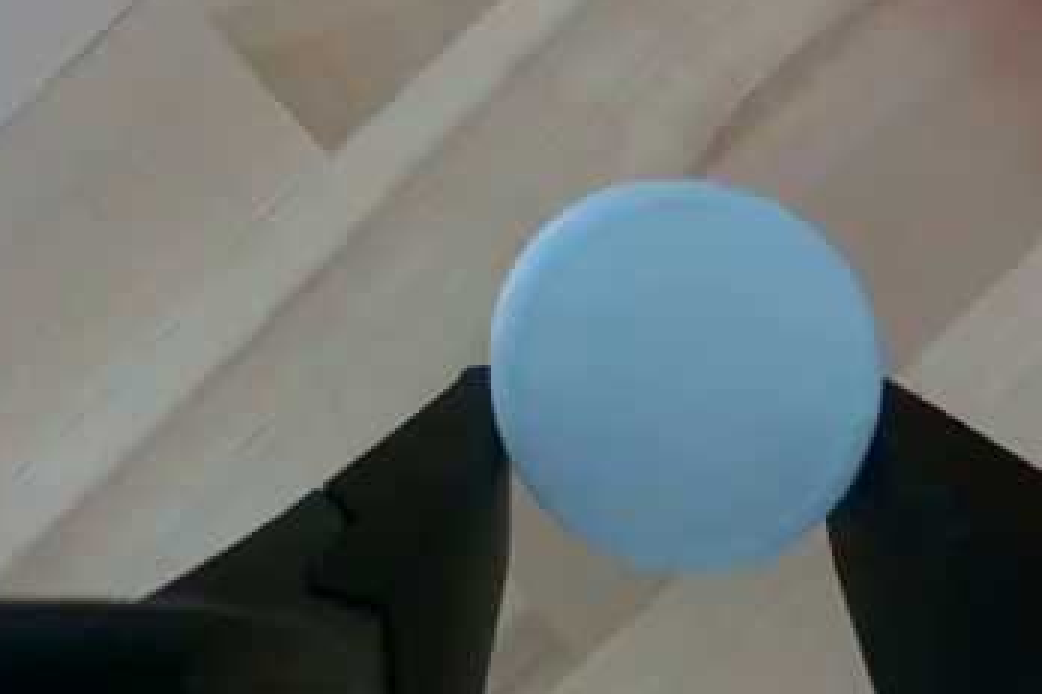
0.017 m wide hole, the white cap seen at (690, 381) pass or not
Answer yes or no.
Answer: no
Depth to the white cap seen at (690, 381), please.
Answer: about 8.3 cm
